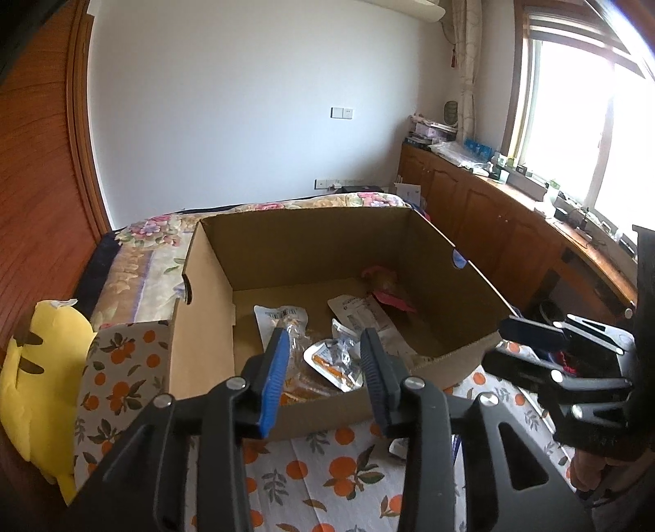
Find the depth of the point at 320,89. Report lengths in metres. Approximately 1.481 metres.
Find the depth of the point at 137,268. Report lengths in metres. Approximately 0.690 metres.
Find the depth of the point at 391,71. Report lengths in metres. Approximately 1.481 metres.
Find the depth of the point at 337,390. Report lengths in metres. Approximately 0.232 metres.
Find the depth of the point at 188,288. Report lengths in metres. Approximately 0.208 metres.
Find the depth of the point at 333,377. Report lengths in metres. Approximately 0.232 metres.
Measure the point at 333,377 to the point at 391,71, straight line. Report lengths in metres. They're about 2.175 metres apart.
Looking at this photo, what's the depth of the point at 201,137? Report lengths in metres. Roughly 1.445 metres.
